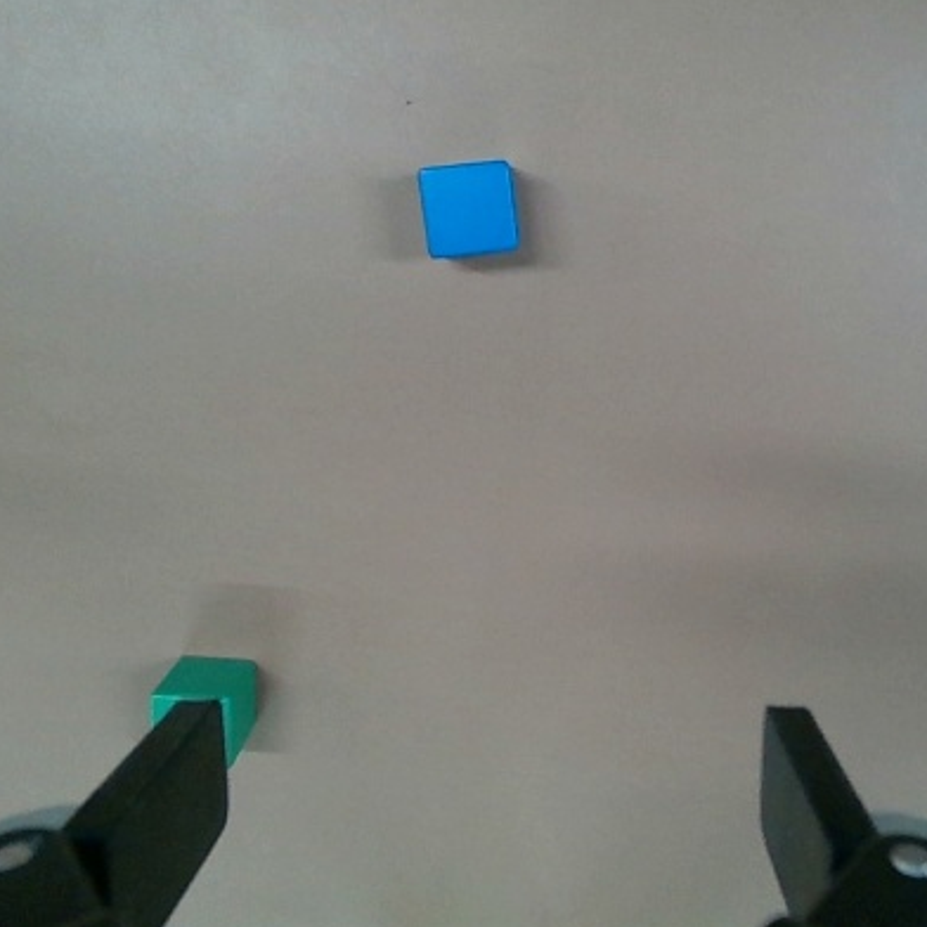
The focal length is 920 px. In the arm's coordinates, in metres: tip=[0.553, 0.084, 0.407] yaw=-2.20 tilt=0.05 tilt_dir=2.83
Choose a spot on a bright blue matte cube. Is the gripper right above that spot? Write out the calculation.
Bright blue matte cube: at (467, 197)
Where the gripper would land: (529, 383)
Offset right in the image ≈ -0.033 m
Offset up in the image ≈ 0.111 m
Image right, in the arm's axes = (cos(yaw), sin(yaw)) = (cos(-2.20), sin(-2.20)) = (-0.589, -0.808)
Image up, in the arm's axes = (-sin(yaw), cos(yaw)) = (0.808, -0.589)
Move = offset right · image right + offset up · image up = -0.033 · (-0.589, -0.808) + 0.111 · (0.808, -0.589) = (0.109, -0.039) m
New position = tip + move = (0.553, 0.084) + (0.109, -0.039) = (0.662, 0.045) m
Distance to move = √(0.109² + (-0.039)²) = 0.116 m
Lined up (within 0.02 m)? 0.116 ≥ 0.02, so no
